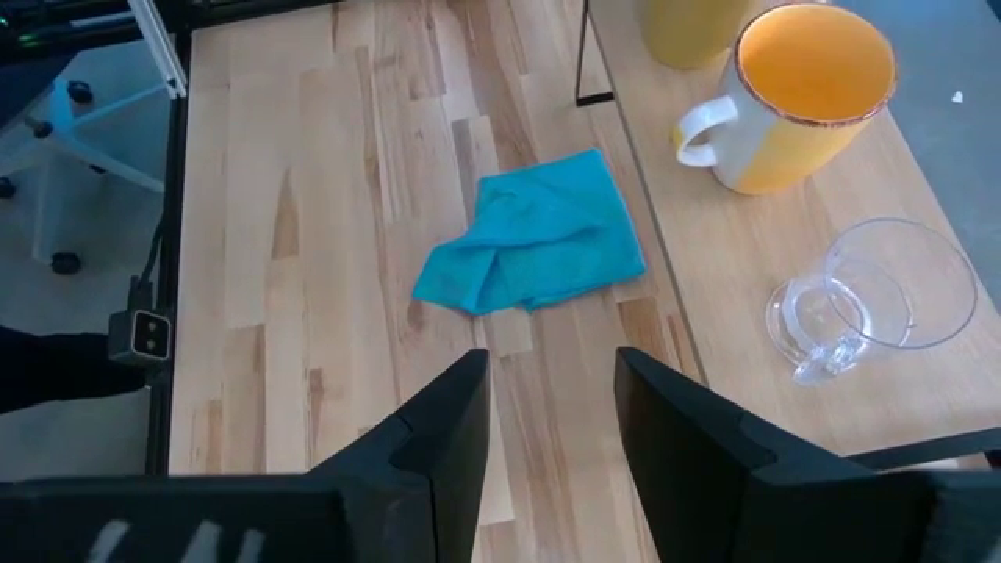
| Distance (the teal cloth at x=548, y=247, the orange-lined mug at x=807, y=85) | 26.3 cm |
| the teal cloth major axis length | 21.4 cm |
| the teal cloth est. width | 14.5 cm |
